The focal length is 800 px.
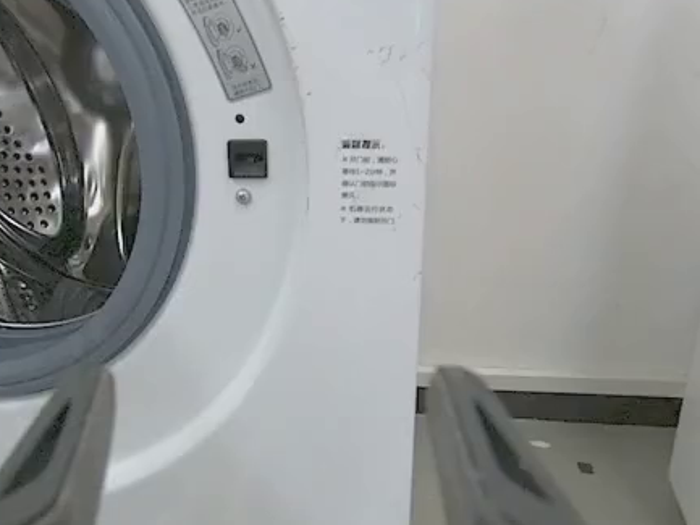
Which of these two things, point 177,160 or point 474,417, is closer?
point 474,417

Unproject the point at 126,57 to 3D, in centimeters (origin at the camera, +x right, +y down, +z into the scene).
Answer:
(-12.0, -11.0, 42.8)

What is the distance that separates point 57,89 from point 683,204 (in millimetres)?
691

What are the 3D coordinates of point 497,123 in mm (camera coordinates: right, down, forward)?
(160, -151, 919)

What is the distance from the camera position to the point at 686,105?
0.898m

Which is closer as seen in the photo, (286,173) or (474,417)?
(474,417)

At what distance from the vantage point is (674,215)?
0.940 metres

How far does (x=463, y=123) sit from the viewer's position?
0.922 meters

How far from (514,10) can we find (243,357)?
55.5cm

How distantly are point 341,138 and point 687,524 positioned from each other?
63.8 cm

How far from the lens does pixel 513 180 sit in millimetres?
940

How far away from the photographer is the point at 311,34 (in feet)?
1.324

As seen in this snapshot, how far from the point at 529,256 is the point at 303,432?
21.53 inches

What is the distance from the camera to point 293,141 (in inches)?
17.17

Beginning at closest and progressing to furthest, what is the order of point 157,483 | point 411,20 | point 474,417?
point 474,417
point 411,20
point 157,483

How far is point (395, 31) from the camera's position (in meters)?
0.400

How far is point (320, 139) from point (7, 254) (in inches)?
22.94

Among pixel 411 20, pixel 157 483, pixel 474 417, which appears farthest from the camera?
pixel 157 483

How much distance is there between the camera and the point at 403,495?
1.647 feet

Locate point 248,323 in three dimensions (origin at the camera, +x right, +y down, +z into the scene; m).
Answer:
(-0.062, 0.038, 0.483)

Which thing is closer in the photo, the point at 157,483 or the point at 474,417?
the point at 474,417

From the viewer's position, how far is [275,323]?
0.472 meters

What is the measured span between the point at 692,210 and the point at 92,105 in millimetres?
664
